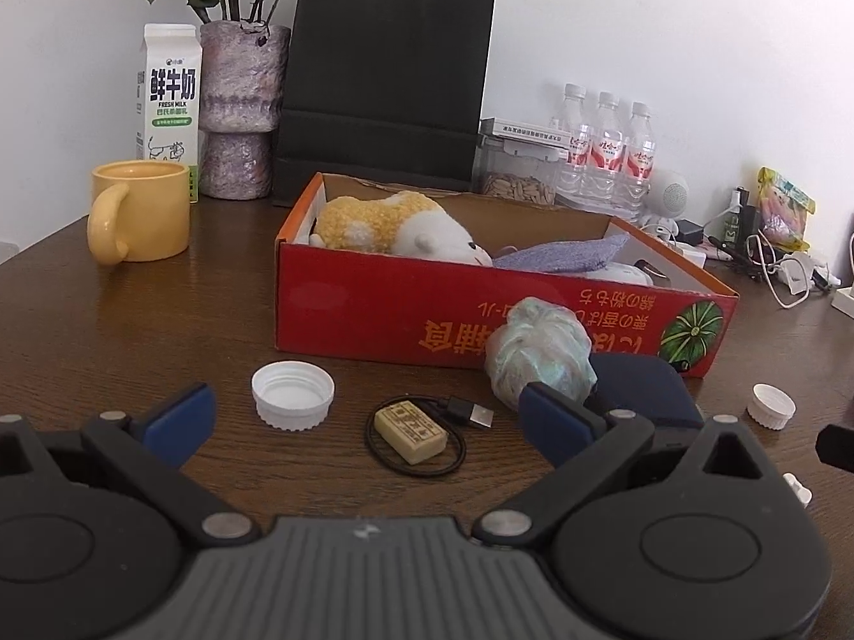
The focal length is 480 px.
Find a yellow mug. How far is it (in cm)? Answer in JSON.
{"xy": [138, 218], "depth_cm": 37.6}
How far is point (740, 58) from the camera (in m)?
0.625
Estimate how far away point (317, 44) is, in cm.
55.9
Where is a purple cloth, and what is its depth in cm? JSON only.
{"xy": [567, 255], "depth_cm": 28.2}
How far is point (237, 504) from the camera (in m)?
0.173
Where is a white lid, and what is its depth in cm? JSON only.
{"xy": [294, 394], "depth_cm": 22.8}
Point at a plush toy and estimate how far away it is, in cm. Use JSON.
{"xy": [407, 224], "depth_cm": 33.4}
